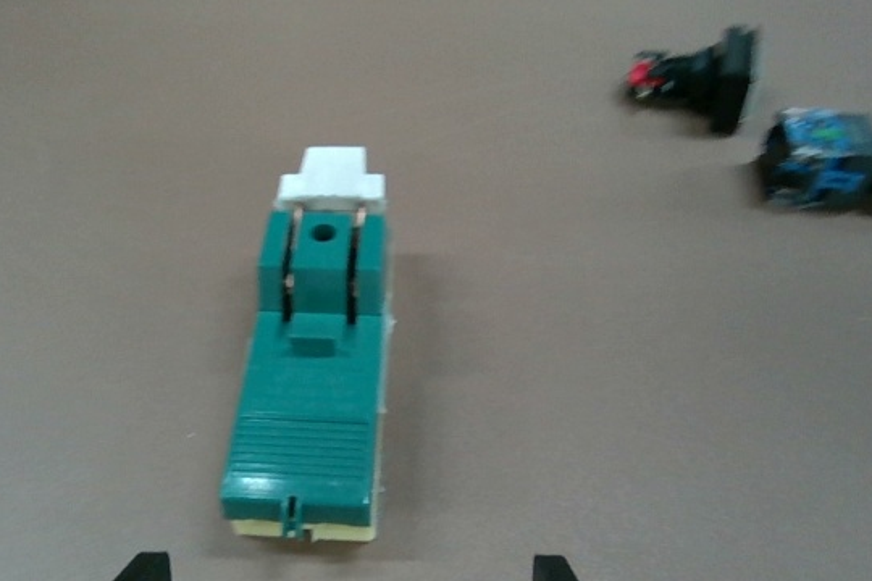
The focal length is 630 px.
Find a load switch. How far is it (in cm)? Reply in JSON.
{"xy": [309, 397], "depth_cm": 19.4}
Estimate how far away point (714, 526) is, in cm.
20.2
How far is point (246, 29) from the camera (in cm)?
38.8
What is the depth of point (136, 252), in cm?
27.5
